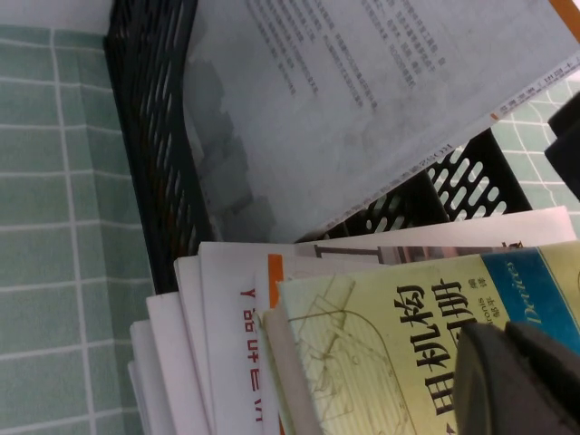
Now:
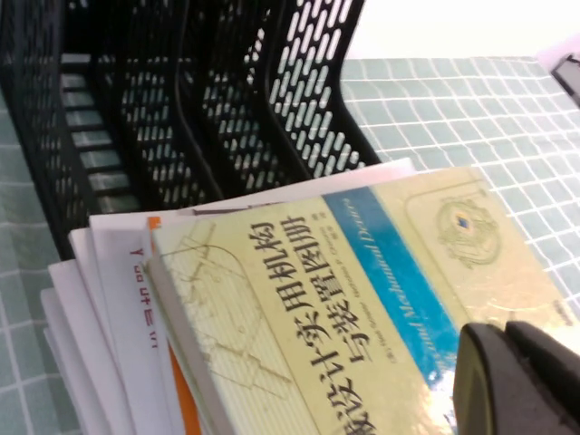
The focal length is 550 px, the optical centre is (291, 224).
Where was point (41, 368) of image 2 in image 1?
[117, 399]
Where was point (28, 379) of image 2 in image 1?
[102, 411]
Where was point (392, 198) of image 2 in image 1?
[564, 267]
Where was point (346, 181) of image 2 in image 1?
[494, 230]
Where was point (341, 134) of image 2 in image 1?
[477, 164]
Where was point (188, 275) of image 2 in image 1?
[319, 350]
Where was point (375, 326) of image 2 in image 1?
out of view
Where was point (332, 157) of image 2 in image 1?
[462, 188]
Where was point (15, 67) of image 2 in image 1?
[128, 48]
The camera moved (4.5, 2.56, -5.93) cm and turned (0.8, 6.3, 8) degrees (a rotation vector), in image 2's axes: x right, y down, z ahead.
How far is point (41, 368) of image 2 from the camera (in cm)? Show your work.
Same point in image 1: (117, 399)
Lens distortion: small
Corrected for the turn = (117, 399) rotated by (-0.8, -6.3, -8) degrees = (75, 443)
Disparity in y = 443 − 368 = 75 px
Pixels from centre = 443 − 224 = 219 px
Depth = (focal length × move down − pixels from centre × move ahead) / disparity = (550 × 2.56 − 219 × (-5.93)) / 75 = (1408 − (-1298.67)) / 75 = 2706.67 / 75 = 36.1 cm
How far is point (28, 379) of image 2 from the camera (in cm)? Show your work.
Same point in image 1: (102, 411)
Lens distortion: small
Corrected for the turn = (102, 411) rotated by (-0.8, -6.3, -8) degrees = (61, 458)
Disparity in y = 458 − 379 = 79 px
Pixels from centre = 458 − 224 = 234 px
Depth = (focal length × move down − pixels from centre × move ahead) / disparity = (550 × 2.56 − 234 × (-5.93)) / 79 = (1408 − (-1387.62)) / 79 = 2795.62 / 79 = 35.4 cm
